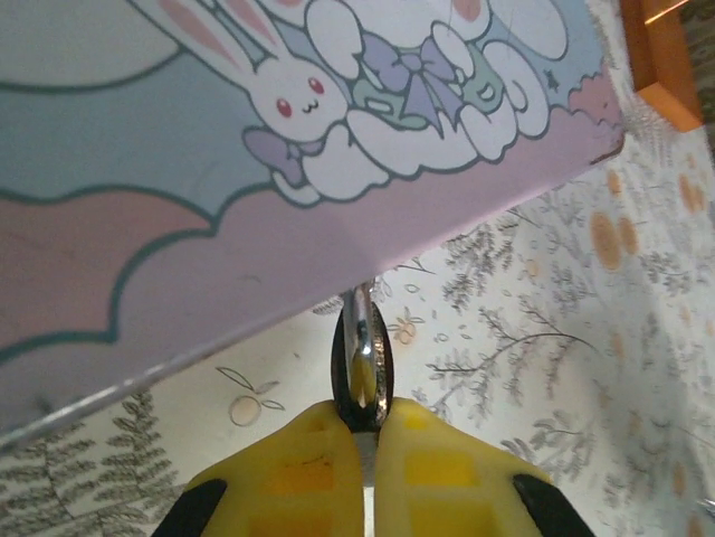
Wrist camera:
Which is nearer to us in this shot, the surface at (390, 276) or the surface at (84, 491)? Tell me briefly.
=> Closer: the surface at (84, 491)
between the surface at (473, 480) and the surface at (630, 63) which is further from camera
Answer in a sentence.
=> The surface at (630, 63) is farther.
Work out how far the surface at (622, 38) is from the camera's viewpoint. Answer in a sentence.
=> The camera is 0.39 m from the surface at (622, 38).
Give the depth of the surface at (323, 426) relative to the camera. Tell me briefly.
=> Maybe 0.08 m.
